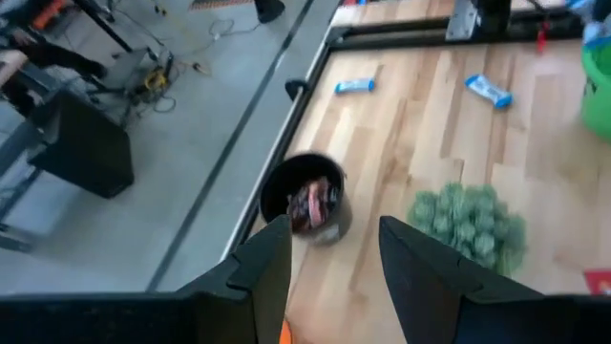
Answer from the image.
Taking depth into account, the black bucket seen at [305, 199] and the point at [124, 36] are 386 centimetres apart.
Comparing the black bucket seen at [305, 199] and the point at [142, 271], the more distant object is the point at [142, 271].
Of the point at [66, 157] and the point at [170, 72], nearest the camera position is the point at [66, 157].
The point at [124, 36] is at a depth of 341 centimetres.
The distance from the camera to the point at [124, 54] comes out to 320 centimetres.
The point at [38, 81] has a depth from the camera of 223 centimetres.
Measured in 3D, the distance from the point at [170, 72] to the point at [124, 54] is 76 centimetres.
